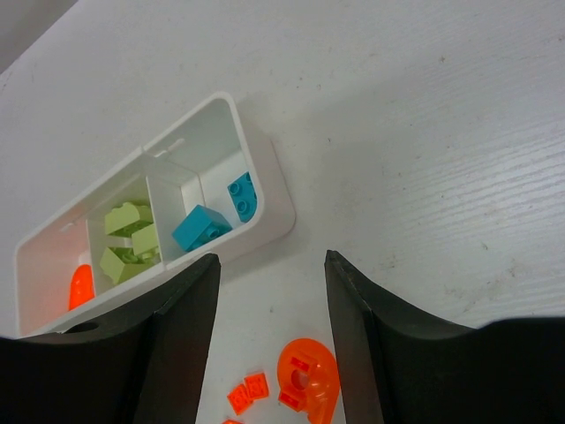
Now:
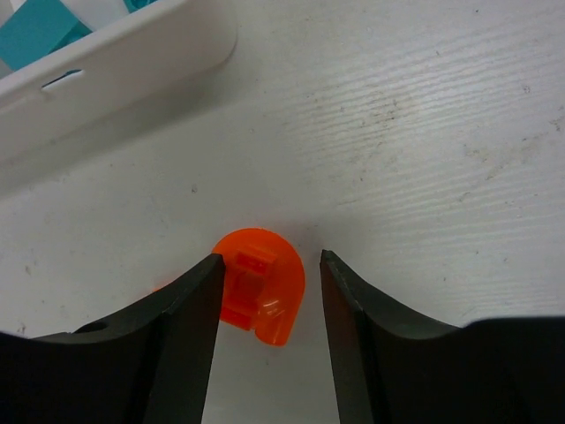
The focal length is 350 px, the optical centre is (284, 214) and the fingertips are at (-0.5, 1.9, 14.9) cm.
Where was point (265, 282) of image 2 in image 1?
[310, 377]
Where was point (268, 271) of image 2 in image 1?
[312, 370]
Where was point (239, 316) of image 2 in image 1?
[293, 400]
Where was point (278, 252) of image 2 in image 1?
[320, 356]
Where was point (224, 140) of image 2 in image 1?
[289, 278]
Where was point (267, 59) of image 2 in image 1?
[314, 228]
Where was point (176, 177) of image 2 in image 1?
[261, 302]
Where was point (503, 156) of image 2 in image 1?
[474, 294]
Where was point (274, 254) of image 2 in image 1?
[317, 358]
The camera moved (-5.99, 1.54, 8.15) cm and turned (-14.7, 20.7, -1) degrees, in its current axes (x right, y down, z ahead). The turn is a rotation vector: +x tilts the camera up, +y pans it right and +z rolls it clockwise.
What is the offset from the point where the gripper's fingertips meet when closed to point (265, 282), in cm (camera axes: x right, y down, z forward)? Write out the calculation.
Match in image 1: (310, 377)
Lens distortion: small
Corrected for the turn = (310, 377) rotated by (14.7, -20.7, 1) degrees = (181, 280)
Parallax in x = 181 − 265 = -84 px
Pixels from centre = 181 − 284 = -103 px
Depth = (focal length × move right − pixels from centre × move ahead) / parallax = (350 × (-5.99) − (-103) × 8.15) / (-84) = (-2096.5 − (-839.45)) / (-84) = -1257.05 / (-84) = 15.0 cm
Right of the camera = (x − centre x) × depth / focal length = (265 − 284) × 15.0 / 350 = -0.8 cm
Down from the camera = (y − centre y) × depth / focal length = (282 − 214) × 15.0 / 350 = 2.9 cm
From the fingertips = (right, down, depth) − fingertips = (-0.8, 2.9, 15.0) − (-0.5, 1.9, 14.9) = (-0.3, 1.0, 0.1) cm
Between the fingers? yes
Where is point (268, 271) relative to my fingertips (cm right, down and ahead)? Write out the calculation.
Match in image 1: (312, 370)
Lens distortion: small
Corrected for the turn = (312, 370) rotated by (14.7, -20.7, 1) degrees = (183, 274)
Parallax in x = 183 − 268 = -85 px
Pixels from centre = 183 − 284 = -101 px
Depth = (focal length × move right − pixels from centre × move ahead) / parallax = (350 × (-5.99) − (-101) × 8.15) / (-85) = (-2096.5 − (-823.15)) / (-85) = -1273.35 / (-85) = 15.0 cm
Right of the camera = (x − centre x) × depth / focal length = (268 − 284) × 15.0 / 350 = -0.7 cm
Down from the camera = (y − centre y) × depth / focal length = (271 − 214) × 15.0 / 350 = 2.4 cm
From the fingertips = (right, down, depth) − fingertips = (-0.7, 2.4, 15.0) − (-0.5, 1.9, 14.9) = (-0.2, 0.5, 0.1) cm
Between the fingers? yes
